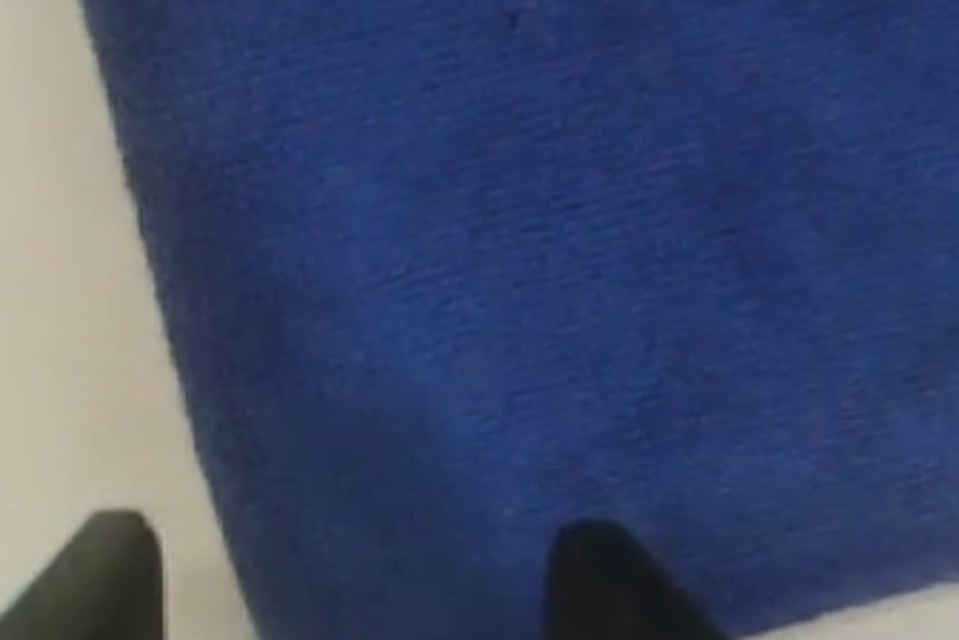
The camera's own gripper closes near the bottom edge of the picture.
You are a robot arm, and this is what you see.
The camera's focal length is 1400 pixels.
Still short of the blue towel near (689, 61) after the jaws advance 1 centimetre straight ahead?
Yes

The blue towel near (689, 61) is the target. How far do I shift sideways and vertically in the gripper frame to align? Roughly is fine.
You'd move 0.03 metres to the right and 0.04 metres up.

